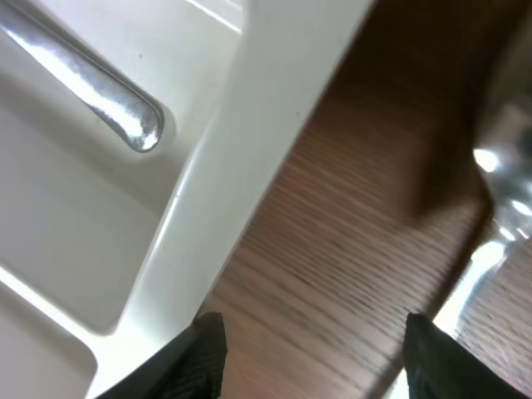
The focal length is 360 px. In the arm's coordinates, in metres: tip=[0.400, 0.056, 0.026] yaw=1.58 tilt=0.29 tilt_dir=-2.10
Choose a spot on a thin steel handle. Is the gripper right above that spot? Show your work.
Thin steel handle: at (125, 106)
Spot straight below the gripper: (336, 267)
Gap right in the picture ~ -0.078 m
Gap up in the picture ~ 0.056 m
Picture right, in the arm's axes = (cos(yaw), sin(yaw)) = (cos(1.58), sin(1.58)) = (-0.009, 1.000)
Picture up, in the arm's axes = (-sin(yaw), cos(yaw)) = (-1.000, -0.009)
Move = gap right * picture right + gap up * picture up = -0.078 * (-0.009, 1.000) + 0.056 * (-1.000, -0.009) = (-0.055, -0.079) m
New position = tip + move = (0.400, 0.056) + (-0.055, -0.079) = (0.345, -0.023) m
Length of the move = sqrt((-0.055)**2 + (-0.079)**2) = 0.096 m
Lined up (within 0.02 m)? 0.096 >= 0.02, so no
